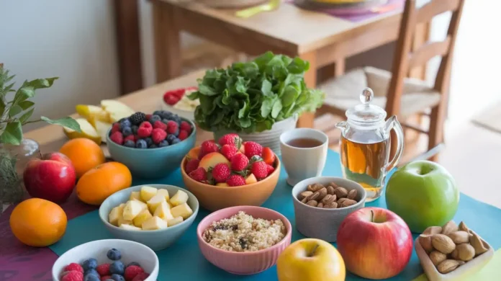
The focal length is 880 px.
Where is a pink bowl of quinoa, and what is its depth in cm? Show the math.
Location: (243, 238)
Opposite edges: (198, 241), (291, 235)
Apparent size = sqrt((291 - 198)**2 + (241 - 235)**2) = 93 px
Physical size ~ 11.7 cm
Distance from the camera = focal length * physical size / apparent size = 880 * 11.7 / 93 = 110.7 cm
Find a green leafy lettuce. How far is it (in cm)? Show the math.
Location: (255, 94)
Opposite edges: (196, 108), (322, 92)
Apparent size = sqrt((322 - 196)**2 + (108 - 92)**2) = 127 px
Physical size ~ 19.3 cm
Distance from the camera = focal length * physical size / apparent size = 880 * 19.3 / 127 = 133.7 cm
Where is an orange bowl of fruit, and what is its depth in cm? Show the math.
Location: (230, 173)
Opposite edges: (181, 173), (279, 172)
Apparent size = sqrt((279 - 181)**2 + (173 - 172)**2) = 98 px
Physical size ~ 13.4 cm
Distance from the camera = focal length * physical size / apparent size = 880 * 13.4 / 98 = 120.3 cm
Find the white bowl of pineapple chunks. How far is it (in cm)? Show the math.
Location: (150, 214)
Opposite edges: (99, 216), (197, 212)
Apparent size = sqrt((197 - 99)**2 + (216 - 212)**2) = 98 px
Physical size ~ 12.8 cm
Distance from the camera = focal length * physical size / apparent size = 880 * 12.8 / 98 = 114.9 cm
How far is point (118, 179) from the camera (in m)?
1.236
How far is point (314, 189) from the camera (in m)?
1.190
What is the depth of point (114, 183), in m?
1.231
